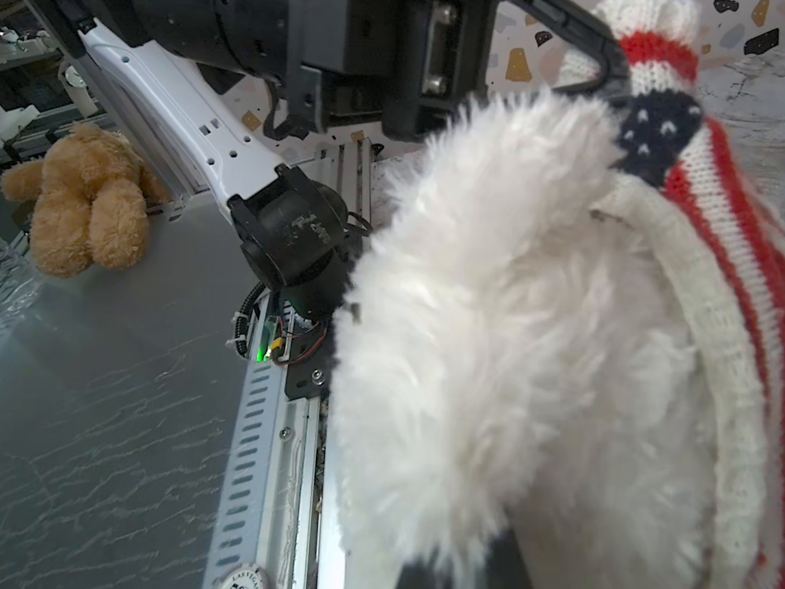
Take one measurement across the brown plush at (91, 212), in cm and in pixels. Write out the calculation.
Physical size ≈ 18.4 cm
Edge pixels: (49, 149), (127, 266)
Size in pixels = √((127 - 49)² + (266 - 149)²) = 141 px
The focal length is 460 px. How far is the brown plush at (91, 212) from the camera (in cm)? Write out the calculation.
Depth = focal length · physical size / size in pixels = 460 · 18.4 / 141 = 60.0 cm
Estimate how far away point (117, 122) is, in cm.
62.5
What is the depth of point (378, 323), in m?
0.091
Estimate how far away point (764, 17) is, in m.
0.712
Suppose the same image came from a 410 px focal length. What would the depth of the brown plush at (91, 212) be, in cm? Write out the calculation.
Depth = focal length · physical size / size in pixels = 410 · 18.4 / 141 = 53.5 cm
